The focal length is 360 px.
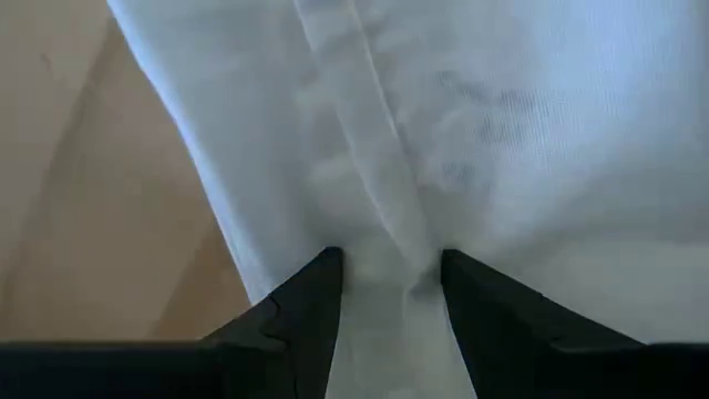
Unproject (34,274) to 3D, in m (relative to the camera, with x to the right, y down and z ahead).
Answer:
(-0.102, 0.023, 0.113)

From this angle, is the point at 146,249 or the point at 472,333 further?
the point at 146,249

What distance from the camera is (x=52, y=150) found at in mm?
104

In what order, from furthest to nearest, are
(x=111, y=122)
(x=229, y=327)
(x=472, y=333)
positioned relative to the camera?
(x=111, y=122) → (x=472, y=333) → (x=229, y=327)

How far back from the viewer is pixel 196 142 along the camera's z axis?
0.105 m

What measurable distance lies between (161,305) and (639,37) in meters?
0.159

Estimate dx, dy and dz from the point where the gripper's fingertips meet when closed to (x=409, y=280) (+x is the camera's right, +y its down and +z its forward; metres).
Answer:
(0.006, 0.005, 0.001)

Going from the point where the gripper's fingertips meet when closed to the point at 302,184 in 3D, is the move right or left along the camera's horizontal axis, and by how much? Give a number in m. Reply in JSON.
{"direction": "left", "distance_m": 0.026}

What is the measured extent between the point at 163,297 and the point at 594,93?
14.2cm

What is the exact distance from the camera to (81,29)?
97 mm

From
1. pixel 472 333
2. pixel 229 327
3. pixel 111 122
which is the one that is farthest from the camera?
pixel 111 122

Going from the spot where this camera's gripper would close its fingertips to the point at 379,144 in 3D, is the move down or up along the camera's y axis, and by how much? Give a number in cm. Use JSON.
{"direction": "up", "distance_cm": 3.6}

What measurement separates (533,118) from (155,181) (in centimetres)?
11.2

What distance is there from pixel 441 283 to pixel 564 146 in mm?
52

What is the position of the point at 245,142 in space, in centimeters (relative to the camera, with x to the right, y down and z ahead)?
(-3.3, -1.8, 10.5)

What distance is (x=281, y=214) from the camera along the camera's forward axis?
0.356 ft

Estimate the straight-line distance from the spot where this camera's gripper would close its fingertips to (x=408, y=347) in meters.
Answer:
0.027

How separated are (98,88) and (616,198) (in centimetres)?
15.1

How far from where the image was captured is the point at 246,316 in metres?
0.064

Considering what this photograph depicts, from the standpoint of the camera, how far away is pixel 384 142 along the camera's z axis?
103 mm

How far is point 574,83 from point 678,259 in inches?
2.47

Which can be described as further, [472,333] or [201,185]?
[201,185]

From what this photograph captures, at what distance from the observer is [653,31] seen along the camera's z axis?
9.3 cm

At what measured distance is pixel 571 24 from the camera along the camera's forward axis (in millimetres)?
94

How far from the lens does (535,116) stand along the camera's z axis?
0.099 m

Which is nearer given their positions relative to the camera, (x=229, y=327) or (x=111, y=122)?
(x=229, y=327)

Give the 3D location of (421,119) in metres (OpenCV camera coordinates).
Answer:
(0.018, -0.024, 0.102)
